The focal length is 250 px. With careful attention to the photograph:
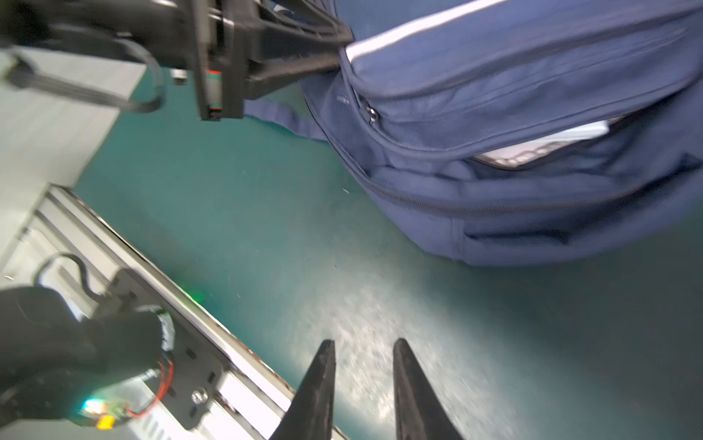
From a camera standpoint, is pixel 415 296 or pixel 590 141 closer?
pixel 590 141

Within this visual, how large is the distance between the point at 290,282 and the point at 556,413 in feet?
0.818

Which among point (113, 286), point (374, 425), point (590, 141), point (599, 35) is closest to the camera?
point (599, 35)

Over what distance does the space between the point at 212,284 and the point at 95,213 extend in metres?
0.243

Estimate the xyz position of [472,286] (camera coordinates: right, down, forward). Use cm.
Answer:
(10.3, 6.2, 22.1)

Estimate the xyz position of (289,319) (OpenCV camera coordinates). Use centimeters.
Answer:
(-7.2, 10.3, 25.7)

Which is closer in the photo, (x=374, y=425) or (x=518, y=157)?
(x=518, y=157)

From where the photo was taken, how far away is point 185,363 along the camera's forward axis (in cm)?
26.2

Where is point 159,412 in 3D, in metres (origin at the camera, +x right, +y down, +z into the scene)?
(-0.218, 0.204, 0.270)

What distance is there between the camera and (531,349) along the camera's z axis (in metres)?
0.202

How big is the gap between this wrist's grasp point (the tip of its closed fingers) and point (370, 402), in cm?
16.8

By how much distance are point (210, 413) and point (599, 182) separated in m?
0.381

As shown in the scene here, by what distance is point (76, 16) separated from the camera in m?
0.106

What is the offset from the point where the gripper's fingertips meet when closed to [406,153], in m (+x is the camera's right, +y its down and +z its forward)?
(0.032, -0.086, 0.063)

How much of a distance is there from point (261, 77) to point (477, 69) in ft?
0.380

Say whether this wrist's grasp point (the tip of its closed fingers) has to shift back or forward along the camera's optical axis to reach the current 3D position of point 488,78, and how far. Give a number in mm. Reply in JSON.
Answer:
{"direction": "forward", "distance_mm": 36}

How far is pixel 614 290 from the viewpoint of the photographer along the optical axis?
0.644 ft

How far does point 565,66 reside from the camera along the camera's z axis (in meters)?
0.121

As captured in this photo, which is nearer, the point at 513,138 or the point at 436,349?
the point at 513,138

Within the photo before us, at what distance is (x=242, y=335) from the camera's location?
26.6 centimetres

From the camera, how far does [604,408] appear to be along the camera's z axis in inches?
7.22

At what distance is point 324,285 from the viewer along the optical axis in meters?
0.255

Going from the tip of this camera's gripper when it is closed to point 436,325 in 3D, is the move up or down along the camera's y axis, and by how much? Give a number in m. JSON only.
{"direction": "down", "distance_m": 0.044}

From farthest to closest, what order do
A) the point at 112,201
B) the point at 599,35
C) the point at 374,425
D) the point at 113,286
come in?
the point at 112,201
the point at 113,286
the point at 374,425
the point at 599,35

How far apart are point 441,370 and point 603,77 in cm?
21.8

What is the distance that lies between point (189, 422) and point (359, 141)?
31.1 cm

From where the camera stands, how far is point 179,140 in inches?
13.81
